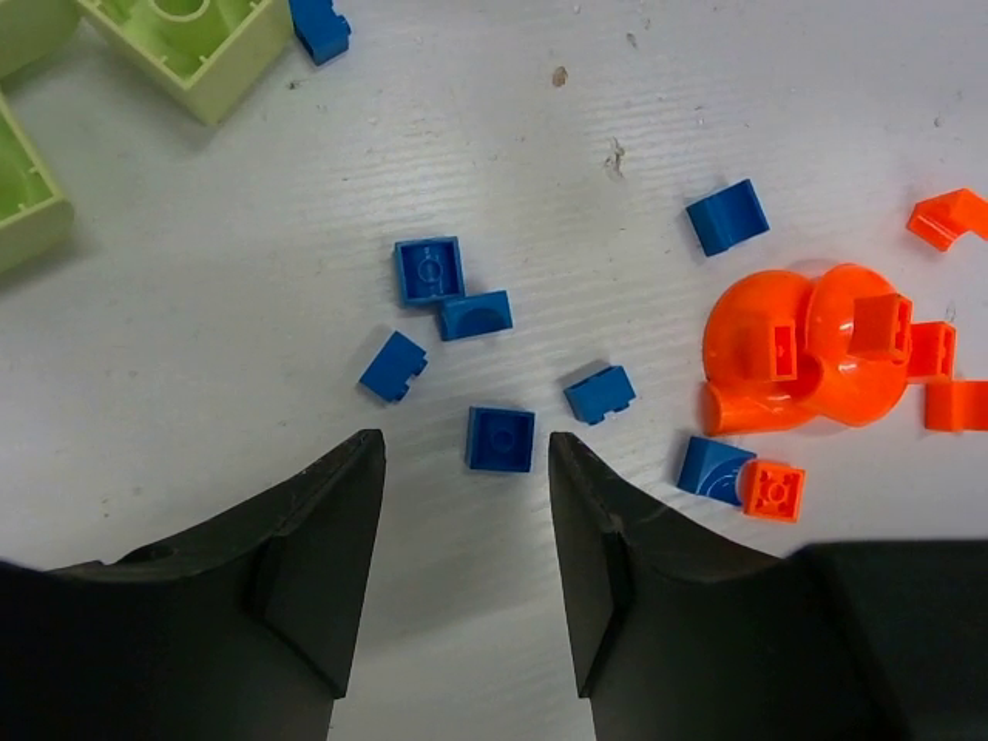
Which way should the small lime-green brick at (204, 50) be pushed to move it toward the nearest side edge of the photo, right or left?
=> left
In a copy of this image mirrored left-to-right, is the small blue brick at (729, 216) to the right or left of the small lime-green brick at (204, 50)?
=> left
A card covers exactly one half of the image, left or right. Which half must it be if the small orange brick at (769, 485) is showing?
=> left
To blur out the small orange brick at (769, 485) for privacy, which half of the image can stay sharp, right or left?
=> left
